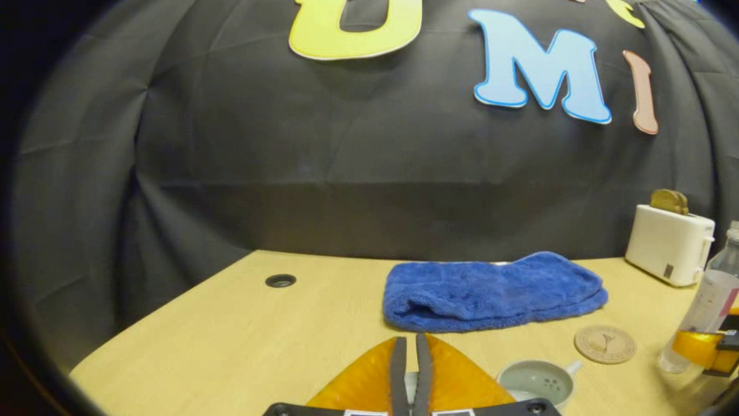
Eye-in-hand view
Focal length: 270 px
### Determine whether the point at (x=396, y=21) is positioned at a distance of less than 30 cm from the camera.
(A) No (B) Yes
(A)

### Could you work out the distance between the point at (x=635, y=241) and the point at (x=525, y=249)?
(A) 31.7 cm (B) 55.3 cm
(A)

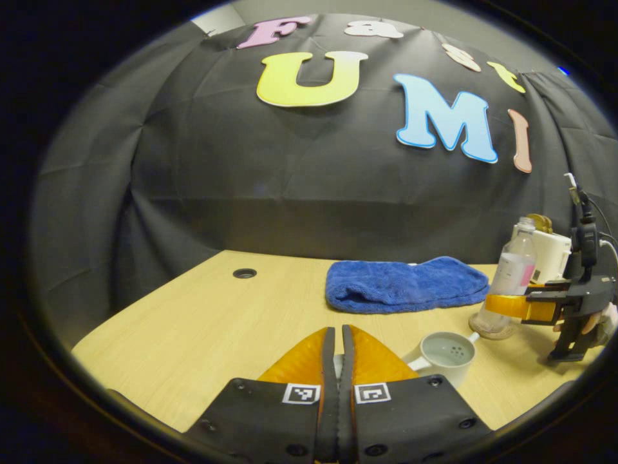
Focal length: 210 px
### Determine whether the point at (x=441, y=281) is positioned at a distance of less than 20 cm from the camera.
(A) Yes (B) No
(B)

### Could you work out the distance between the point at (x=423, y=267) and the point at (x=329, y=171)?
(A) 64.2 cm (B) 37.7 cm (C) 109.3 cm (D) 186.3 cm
(B)

